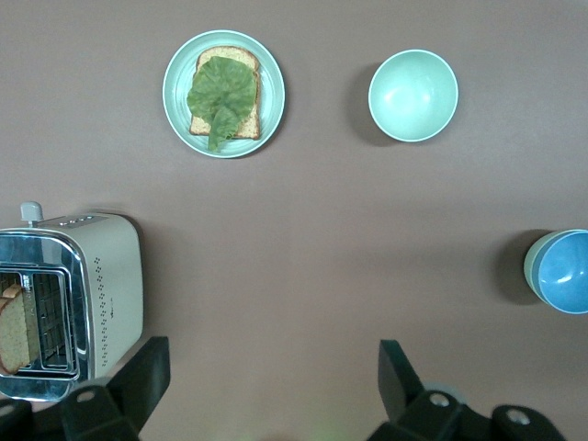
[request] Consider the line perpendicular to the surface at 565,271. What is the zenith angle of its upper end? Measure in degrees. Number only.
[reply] 14
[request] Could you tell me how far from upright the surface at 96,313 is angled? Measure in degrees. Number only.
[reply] 4
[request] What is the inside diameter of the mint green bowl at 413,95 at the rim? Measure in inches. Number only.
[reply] 5
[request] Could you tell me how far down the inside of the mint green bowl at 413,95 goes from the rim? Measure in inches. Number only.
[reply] 2
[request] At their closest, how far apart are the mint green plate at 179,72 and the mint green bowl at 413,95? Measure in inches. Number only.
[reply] 5
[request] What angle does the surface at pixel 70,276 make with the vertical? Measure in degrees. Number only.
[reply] 85
